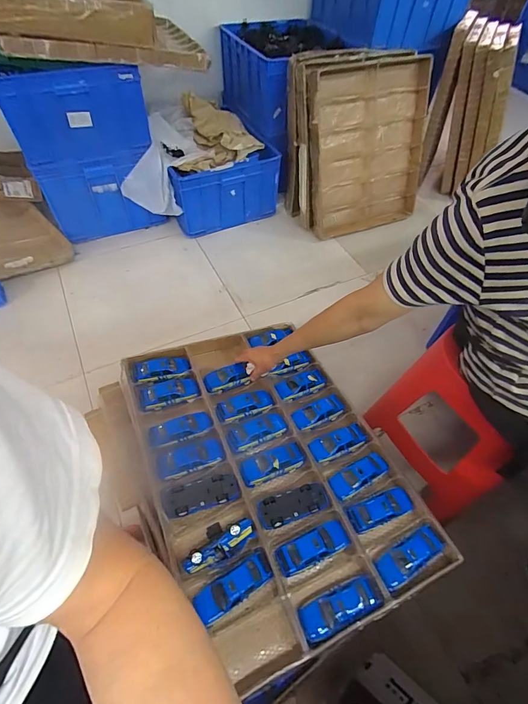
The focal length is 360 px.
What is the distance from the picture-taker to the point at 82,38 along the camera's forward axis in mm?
1089

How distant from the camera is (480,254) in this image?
0.434 meters

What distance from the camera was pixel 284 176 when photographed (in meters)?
1.680

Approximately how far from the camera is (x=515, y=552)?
0.949 meters

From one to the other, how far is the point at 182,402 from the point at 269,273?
2.915 feet

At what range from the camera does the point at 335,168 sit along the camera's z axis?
1.559 meters

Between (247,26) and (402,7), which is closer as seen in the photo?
(402,7)

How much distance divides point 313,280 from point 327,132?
0.607 m

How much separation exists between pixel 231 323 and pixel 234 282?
256 millimetres

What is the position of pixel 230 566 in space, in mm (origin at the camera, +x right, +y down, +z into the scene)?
(-58, 365, 612)

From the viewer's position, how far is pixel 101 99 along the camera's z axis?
4.118 ft

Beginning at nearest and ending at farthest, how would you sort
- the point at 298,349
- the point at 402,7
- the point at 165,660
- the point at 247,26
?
1. the point at 165,660
2. the point at 298,349
3. the point at 402,7
4. the point at 247,26

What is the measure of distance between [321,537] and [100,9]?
1523 mm

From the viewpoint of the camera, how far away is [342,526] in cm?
66.8

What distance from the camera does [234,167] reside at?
1.484 meters

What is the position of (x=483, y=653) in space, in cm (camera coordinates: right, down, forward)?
(51.2, 70.0, 84.4)

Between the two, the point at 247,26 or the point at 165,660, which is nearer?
the point at 165,660

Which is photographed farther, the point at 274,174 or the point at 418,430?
the point at 274,174

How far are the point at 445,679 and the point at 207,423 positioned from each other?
797 millimetres

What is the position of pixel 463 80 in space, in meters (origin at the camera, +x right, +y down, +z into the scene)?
(0.892, -1.216, 1.585)

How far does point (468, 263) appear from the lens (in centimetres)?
45.2

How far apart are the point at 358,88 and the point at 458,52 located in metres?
0.504

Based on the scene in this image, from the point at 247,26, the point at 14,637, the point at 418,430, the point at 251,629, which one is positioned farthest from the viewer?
the point at 247,26
